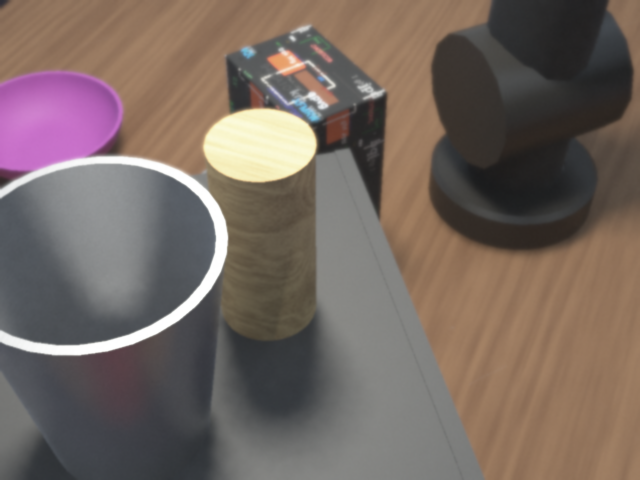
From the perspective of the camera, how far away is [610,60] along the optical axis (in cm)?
68.0

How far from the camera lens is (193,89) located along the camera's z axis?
89.0 cm

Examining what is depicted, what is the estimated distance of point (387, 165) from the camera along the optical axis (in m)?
0.818

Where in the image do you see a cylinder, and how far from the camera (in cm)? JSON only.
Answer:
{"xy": [265, 220], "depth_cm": 34.8}

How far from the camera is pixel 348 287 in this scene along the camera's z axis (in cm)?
41.5

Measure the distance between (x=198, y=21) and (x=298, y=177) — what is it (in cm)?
66.3

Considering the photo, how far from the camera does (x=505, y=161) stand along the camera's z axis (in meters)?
0.722

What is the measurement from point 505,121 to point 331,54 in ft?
0.404

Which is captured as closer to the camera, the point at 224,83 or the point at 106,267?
the point at 106,267

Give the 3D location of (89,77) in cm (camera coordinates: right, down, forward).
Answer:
(-19.5, -13.7, 84.2)

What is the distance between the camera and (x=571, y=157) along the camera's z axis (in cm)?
77.2

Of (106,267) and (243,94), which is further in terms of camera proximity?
(243,94)

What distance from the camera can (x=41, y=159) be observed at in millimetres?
818

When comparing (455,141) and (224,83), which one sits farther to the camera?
(224,83)

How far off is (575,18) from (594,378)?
23.7cm

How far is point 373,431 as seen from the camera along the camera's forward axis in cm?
36.6

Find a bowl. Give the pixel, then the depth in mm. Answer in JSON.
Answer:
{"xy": [55, 121], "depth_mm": 851}

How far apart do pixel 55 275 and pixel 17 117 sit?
53.6 centimetres

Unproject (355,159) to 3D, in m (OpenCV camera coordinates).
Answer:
(0.023, -0.052, 0.640)
